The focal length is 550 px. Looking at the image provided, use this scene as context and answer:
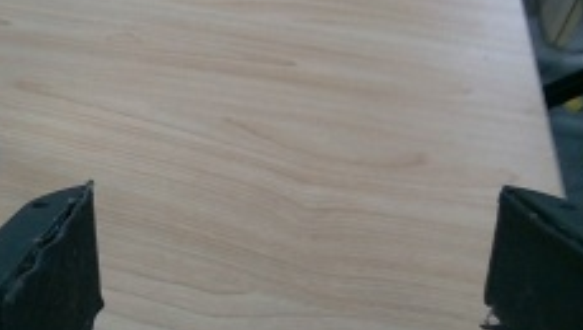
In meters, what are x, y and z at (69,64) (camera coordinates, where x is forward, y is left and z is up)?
(0.301, 0.125, 0.056)

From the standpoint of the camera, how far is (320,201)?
246 mm

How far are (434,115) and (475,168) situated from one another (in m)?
0.040

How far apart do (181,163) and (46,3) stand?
17.4 cm

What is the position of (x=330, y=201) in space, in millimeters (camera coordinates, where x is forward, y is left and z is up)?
(246, -17, -16)

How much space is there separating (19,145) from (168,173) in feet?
0.246

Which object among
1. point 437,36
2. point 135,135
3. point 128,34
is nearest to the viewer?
point 135,135

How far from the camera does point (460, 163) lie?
27.2 cm

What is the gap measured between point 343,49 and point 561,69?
1.283 metres

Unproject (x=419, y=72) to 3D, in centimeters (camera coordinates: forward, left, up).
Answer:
(32.3, -7.2, 5.2)

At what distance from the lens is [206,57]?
0.317 m

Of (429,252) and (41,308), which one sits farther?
(429,252)

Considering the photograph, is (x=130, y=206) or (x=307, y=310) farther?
(x=130, y=206)

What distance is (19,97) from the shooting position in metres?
0.278

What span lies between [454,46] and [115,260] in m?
0.241

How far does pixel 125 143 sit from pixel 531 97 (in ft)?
0.719

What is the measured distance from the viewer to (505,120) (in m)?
0.299

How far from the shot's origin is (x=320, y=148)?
10.66 inches

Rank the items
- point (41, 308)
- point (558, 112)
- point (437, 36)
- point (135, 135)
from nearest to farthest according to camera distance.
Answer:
point (41, 308), point (135, 135), point (437, 36), point (558, 112)

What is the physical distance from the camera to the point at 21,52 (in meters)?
0.307

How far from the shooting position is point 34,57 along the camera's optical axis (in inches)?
11.96

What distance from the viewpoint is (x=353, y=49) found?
334 mm

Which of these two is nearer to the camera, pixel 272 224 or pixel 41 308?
pixel 41 308
